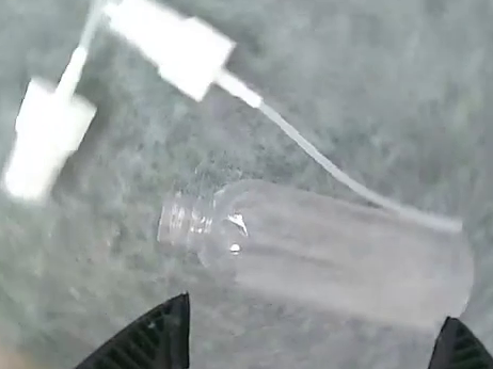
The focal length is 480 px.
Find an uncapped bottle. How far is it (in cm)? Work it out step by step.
Position in the image: (315, 246)
Edges: (161, 212), (471, 290)
Size in the image = √((471 - 161)² + (290 - 212)²) = 320 px
Physical size ≈ 14.1 cm
Depth = focal length · physical size / size in the image = 480 · 14.1 / 320 = 21.1 cm
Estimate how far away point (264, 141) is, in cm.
19.0
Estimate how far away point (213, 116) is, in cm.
18.5
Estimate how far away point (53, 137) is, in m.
0.168
